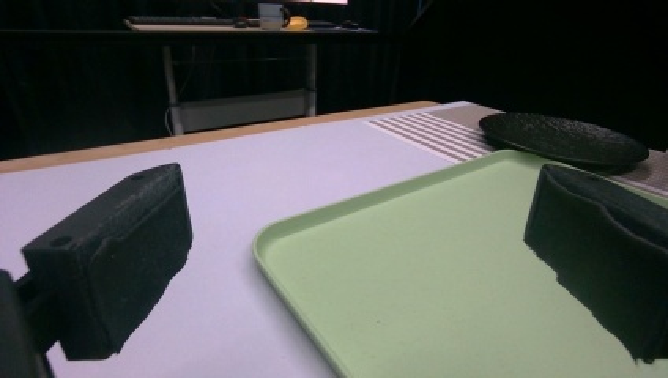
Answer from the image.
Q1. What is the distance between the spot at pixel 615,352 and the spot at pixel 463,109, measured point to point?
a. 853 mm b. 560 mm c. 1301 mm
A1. b

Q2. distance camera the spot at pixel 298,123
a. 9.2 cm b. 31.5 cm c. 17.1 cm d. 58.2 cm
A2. d

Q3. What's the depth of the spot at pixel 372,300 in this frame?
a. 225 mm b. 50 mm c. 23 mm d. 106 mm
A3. a

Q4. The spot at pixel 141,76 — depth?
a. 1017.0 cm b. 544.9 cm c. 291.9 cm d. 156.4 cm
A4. d

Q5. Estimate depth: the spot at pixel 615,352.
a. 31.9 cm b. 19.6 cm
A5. b

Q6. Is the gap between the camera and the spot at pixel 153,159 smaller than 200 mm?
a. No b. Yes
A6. a

